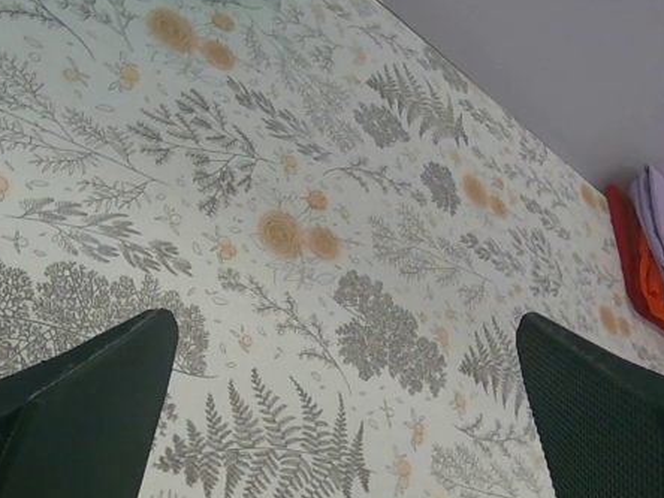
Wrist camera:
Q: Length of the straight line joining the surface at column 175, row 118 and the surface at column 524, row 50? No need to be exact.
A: 50 centimetres
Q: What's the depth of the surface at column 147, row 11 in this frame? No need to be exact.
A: 45 centimetres
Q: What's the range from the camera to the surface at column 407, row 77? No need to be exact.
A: 65 centimetres
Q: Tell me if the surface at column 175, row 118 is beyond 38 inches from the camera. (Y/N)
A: N
